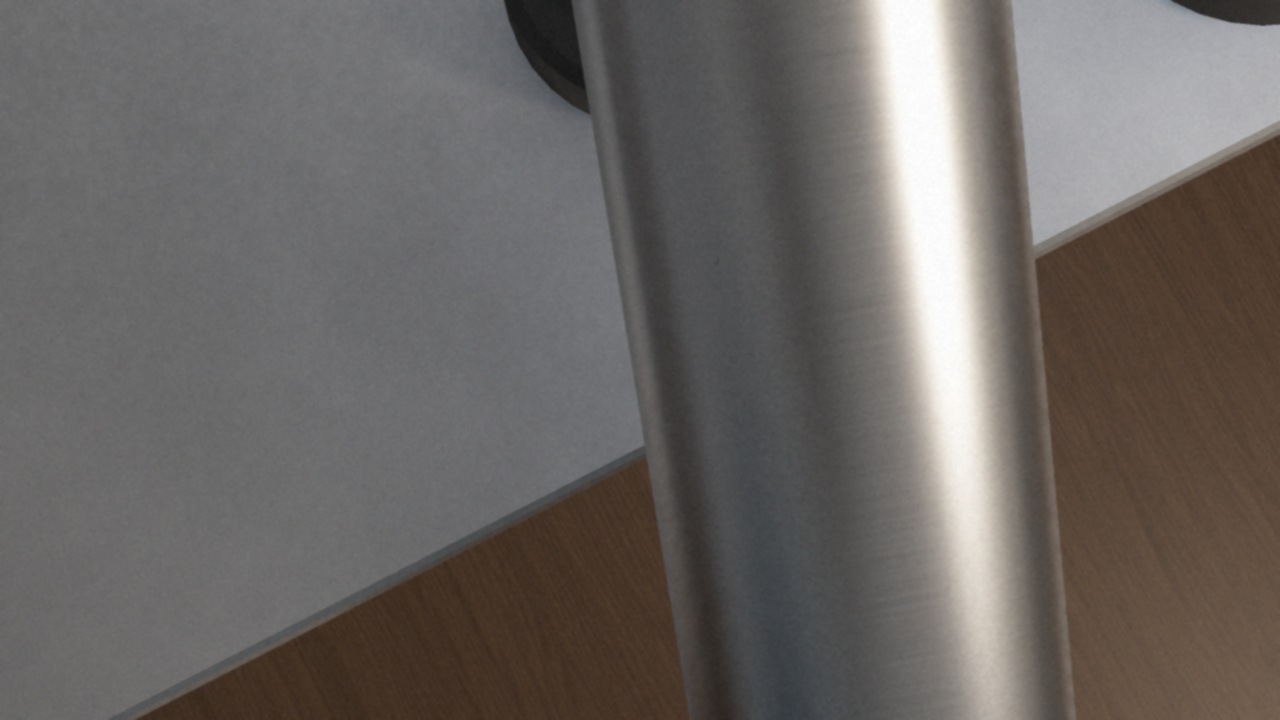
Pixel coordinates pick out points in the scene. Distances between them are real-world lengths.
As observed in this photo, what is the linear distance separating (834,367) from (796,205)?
0.064 feet

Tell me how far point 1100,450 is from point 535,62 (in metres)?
1.008

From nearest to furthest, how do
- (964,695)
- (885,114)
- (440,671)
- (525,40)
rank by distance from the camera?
(885,114) → (964,695) → (525,40) → (440,671)

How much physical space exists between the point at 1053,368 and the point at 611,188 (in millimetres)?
1267

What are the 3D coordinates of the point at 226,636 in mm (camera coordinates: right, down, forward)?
(-113, 76, 525)

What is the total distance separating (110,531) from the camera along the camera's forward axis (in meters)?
0.528

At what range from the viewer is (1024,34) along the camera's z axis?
0.543 m

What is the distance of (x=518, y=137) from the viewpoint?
540mm

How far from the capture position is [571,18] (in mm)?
508

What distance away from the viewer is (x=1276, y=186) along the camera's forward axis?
4.823 feet

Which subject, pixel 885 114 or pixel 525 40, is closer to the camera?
pixel 885 114

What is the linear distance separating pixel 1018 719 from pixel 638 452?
11.77 inches

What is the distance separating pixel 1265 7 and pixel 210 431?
1.026 feet

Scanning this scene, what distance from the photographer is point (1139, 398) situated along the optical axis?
1.452m

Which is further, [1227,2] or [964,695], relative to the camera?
[1227,2]

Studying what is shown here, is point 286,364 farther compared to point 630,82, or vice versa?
point 286,364

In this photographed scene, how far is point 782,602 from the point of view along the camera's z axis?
0.750 ft

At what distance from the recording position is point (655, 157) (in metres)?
0.216

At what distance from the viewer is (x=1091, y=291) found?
146.2cm

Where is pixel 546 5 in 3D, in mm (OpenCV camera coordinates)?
(-25, -94, 508)

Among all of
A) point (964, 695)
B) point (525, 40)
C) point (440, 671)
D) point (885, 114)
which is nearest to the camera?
point (885, 114)

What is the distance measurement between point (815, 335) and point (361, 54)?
353mm

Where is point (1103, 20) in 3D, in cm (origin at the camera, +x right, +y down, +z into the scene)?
(13.2, -9.6, 54.3)
